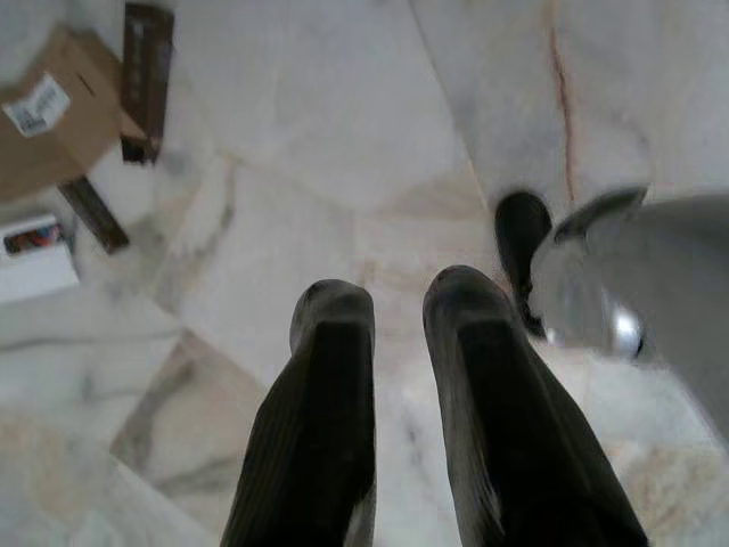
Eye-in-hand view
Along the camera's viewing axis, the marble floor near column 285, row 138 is 64.0 centimeters out.
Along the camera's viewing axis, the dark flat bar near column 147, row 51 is 61.2 centimeters out.
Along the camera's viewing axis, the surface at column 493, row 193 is 60.8 centimeters out.
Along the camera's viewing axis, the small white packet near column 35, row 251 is 72.0 centimeters out.
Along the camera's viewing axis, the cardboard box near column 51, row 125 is 68.4 centimeters out.
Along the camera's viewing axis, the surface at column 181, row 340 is 76.4 centimeters out.
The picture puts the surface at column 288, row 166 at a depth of 64.9 centimeters.
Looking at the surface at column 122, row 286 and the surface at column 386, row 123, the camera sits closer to the surface at column 386, row 123.
